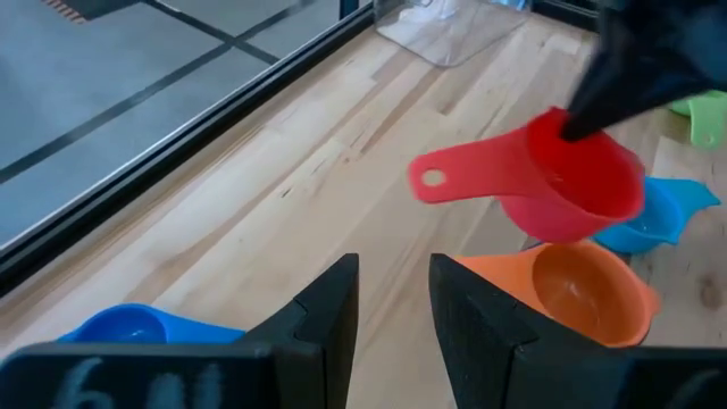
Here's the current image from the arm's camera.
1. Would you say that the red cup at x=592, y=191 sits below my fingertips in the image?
No.
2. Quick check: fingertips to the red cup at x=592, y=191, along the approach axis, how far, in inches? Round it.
5 inches more.
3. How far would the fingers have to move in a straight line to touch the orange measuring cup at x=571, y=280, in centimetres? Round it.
23 centimetres, roughly.
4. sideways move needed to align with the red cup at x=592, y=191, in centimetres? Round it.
Something like 13 centimetres right.
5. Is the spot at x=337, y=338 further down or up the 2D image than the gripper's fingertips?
In the 2D image, the spot at x=337, y=338 appears further down.
